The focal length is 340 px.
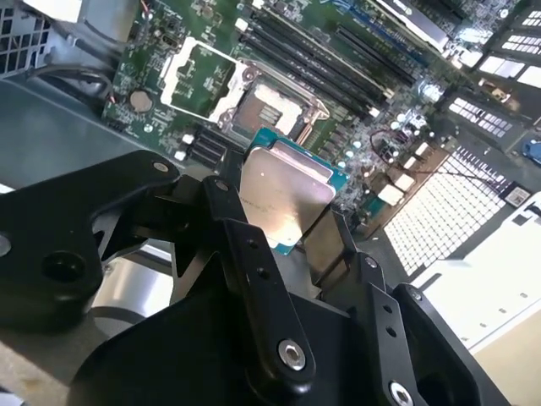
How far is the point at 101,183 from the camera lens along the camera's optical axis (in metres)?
0.085

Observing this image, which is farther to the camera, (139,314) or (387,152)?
(139,314)

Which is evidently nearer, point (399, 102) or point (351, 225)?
point (399, 102)

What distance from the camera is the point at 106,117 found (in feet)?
1.088

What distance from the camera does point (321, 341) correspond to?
0.077 metres

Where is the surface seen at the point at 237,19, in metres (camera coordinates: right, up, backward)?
(-0.026, 0.152, -0.274)

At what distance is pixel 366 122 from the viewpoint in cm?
33.6

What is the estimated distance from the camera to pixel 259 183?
0.464ft

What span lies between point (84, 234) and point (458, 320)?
2.000 ft

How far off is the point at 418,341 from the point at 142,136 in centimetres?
31.9

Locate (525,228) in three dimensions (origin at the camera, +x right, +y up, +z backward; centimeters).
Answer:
(17.2, -1.8, -22.3)

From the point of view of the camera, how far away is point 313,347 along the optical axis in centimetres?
7.4

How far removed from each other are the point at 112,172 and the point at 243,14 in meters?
0.235

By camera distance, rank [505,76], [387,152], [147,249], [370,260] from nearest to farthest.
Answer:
[370,260], [147,249], [505,76], [387,152]

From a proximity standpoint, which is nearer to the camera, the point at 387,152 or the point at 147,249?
the point at 147,249

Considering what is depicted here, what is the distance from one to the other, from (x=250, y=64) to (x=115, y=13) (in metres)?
0.130

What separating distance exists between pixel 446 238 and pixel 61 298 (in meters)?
0.289

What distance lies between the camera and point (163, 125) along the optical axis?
0.337m

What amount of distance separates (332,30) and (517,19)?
0.160 meters

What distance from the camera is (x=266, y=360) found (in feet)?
0.192

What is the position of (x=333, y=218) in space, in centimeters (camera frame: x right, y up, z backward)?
(2.7, -0.7, -14.4)

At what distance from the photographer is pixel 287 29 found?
292 millimetres

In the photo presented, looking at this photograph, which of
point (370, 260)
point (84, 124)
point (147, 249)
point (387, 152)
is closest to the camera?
point (370, 260)
